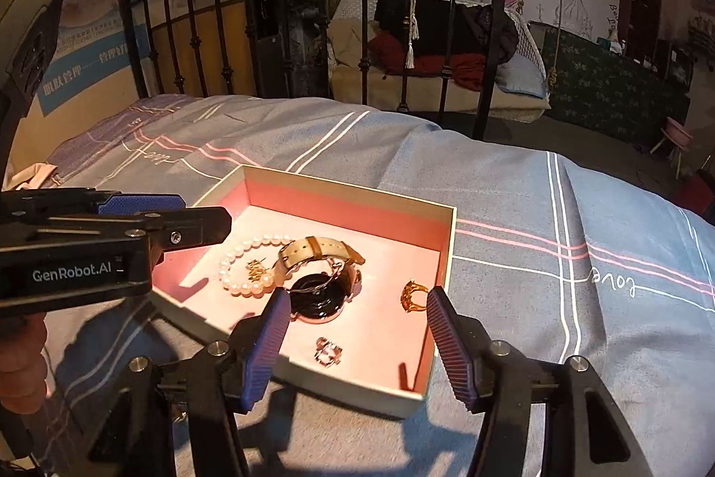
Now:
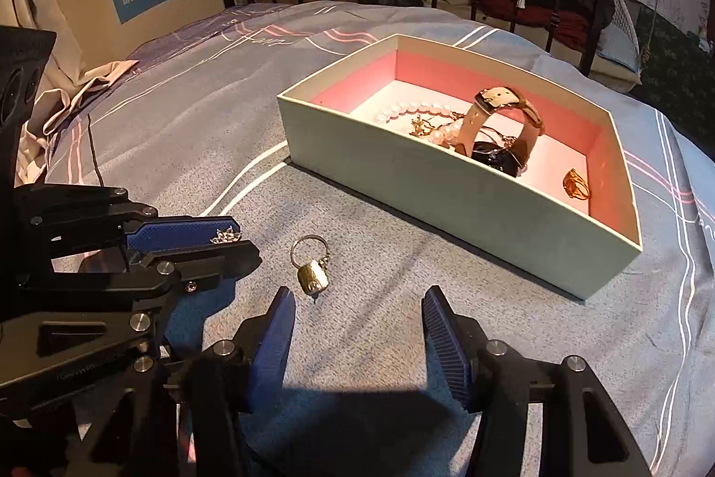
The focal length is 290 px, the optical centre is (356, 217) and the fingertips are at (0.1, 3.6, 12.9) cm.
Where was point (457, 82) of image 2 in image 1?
[302, 204]
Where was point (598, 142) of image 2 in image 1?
[446, 239]
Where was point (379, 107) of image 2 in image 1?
[224, 251]
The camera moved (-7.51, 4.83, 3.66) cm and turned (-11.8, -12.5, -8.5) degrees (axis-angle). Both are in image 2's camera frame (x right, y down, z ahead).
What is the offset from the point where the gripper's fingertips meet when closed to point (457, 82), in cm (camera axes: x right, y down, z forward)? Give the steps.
In image 1: (302, 204)
Lens distortion: too large to triangulate
Estimated depth ≈ 22.1 cm
Right of the camera ≈ 8.8 cm
Down from the camera ≈ -11.7 cm
From the fingertips = (right, down, depth) - fingertips = (8.8, -11.7, 22.1) - (0.1, 3.6, 12.9) = (8.7, -15.3, 9.2) cm
Between the fingers? no
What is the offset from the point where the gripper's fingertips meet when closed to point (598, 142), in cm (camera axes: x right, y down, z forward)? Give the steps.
In image 1: (446, 239)
Lens distortion: too large to triangulate
Estimated depth ≈ 16.3 cm
Right of the camera ≈ 19.2 cm
Down from the camera ≈ -6.0 cm
From the fingertips = (right, down, depth) - fingertips = (19.2, -6.0, 16.3) - (0.1, 3.6, 12.9) = (19.1, -9.6, 3.4) cm
Between the fingers? no
